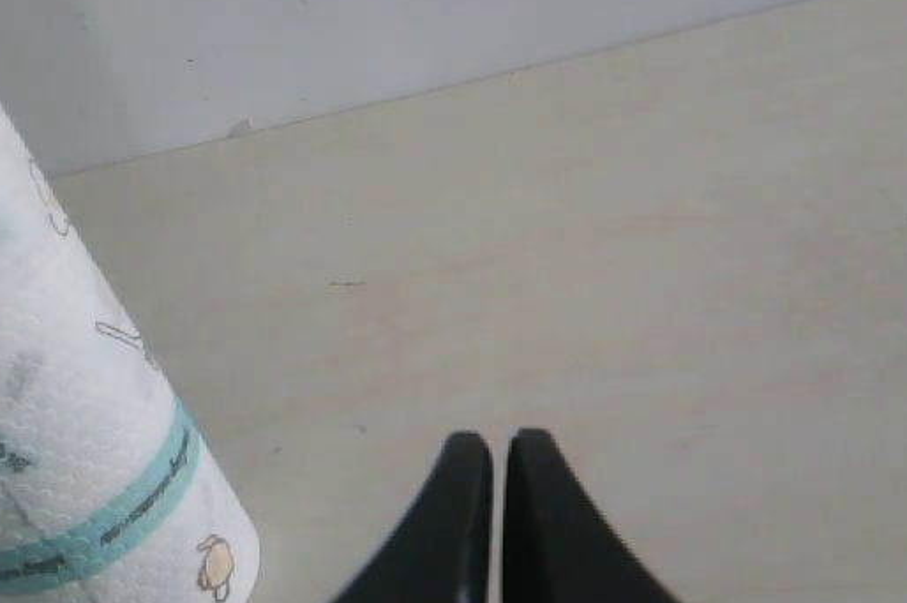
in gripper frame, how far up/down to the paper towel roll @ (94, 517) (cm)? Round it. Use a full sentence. The up/down move of the end effector in its own frame that lines it up with the paper towel roll @ (94, 517) is 10 cm down.
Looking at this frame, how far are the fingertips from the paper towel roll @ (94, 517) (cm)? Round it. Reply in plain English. Straight-line range from the fingertips to the paper towel roll @ (94, 517): 20 cm.
